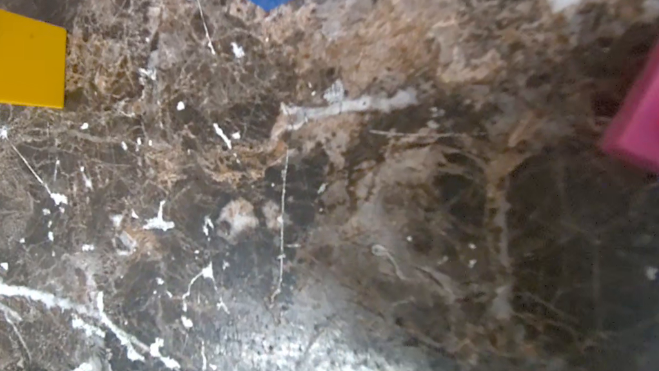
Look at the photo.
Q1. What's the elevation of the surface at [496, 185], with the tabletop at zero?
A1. 0.0 inches

